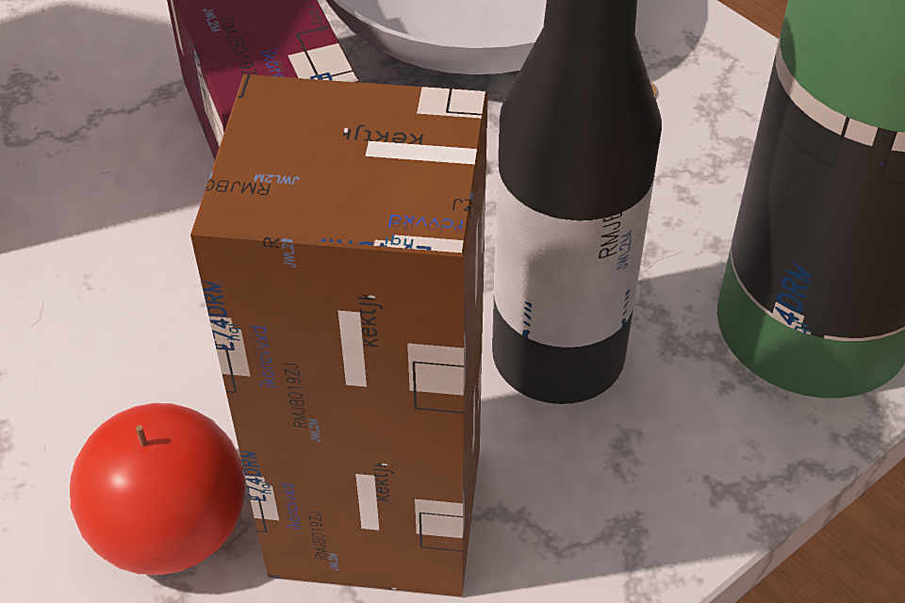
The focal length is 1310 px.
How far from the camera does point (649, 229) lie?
638 millimetres

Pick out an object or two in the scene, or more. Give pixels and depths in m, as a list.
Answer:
- box (352, 322): 0.388 m

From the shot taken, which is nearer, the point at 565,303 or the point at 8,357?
the point at 565,303

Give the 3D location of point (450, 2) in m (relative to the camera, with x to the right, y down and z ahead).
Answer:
(-0.001, -0.171, 0.749)

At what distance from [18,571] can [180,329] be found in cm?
13.2

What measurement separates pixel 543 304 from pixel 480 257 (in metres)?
0.090

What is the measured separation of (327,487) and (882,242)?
227 millimetres

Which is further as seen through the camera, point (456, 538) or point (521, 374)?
point (521, 374)

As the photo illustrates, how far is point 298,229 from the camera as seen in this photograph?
1.201 feet

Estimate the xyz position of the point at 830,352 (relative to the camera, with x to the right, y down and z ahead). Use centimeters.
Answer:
(15.8, 2.2, 54.9)

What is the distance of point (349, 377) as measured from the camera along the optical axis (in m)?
0.409

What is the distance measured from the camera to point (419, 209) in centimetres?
37.1

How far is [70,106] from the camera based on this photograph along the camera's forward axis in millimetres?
698

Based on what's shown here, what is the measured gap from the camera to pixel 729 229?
638 mm

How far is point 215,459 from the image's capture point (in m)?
0.491

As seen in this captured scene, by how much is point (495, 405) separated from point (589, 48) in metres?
0.186

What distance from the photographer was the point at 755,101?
699 millimetres

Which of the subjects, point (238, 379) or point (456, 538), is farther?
point (456, 538)
